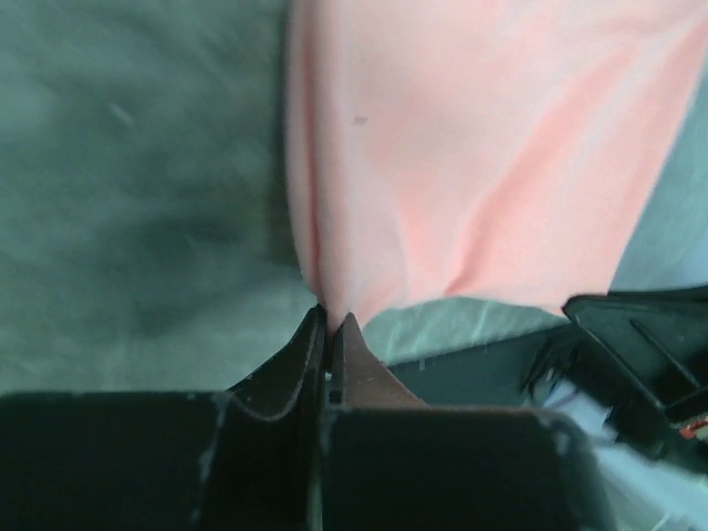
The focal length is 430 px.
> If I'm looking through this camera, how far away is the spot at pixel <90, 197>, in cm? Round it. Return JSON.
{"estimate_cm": 12}
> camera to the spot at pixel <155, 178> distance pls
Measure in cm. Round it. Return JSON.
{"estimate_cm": 12}
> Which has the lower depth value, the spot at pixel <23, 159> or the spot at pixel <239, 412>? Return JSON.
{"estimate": "spot at pixel <239, 412>"}
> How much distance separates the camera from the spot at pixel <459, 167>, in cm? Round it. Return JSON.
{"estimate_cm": 18}
